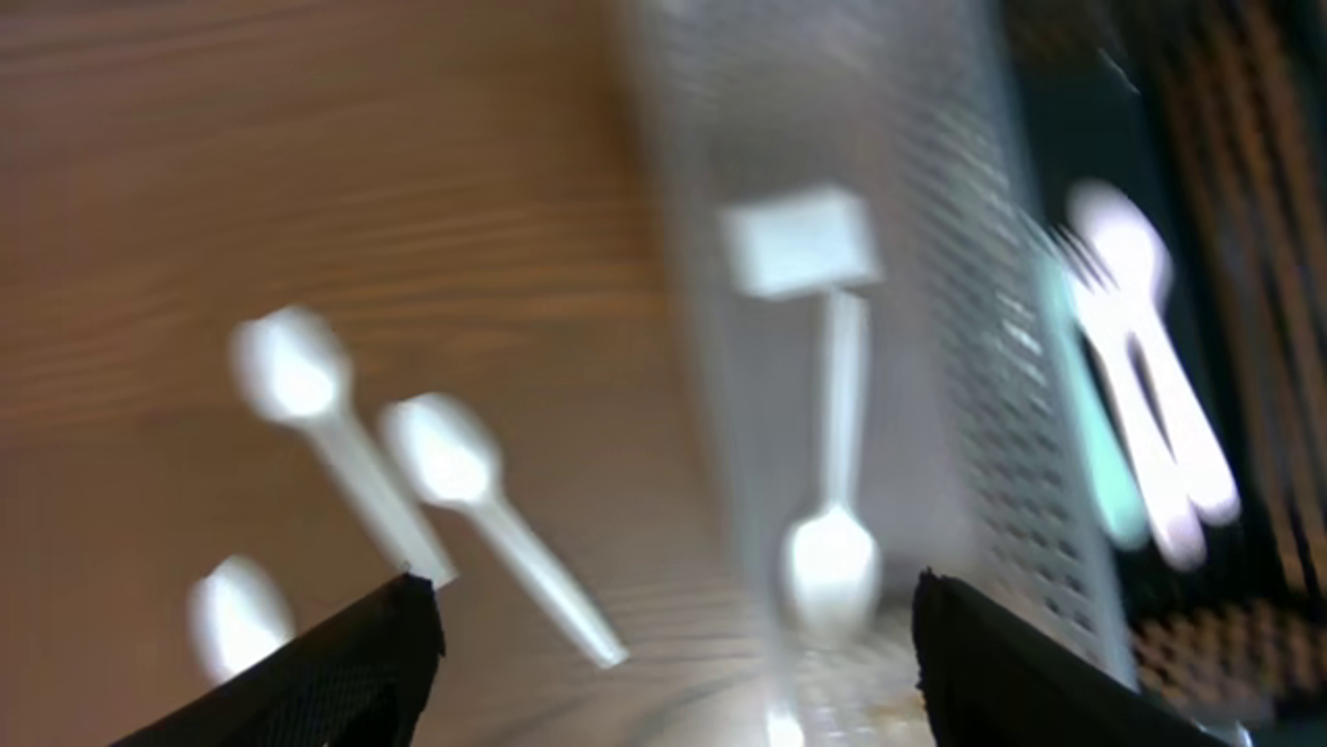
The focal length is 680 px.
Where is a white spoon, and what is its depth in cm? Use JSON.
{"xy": [440, 445], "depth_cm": 34.1}
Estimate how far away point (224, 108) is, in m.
0.357
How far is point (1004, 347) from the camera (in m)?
0.330
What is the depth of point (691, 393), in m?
0.339
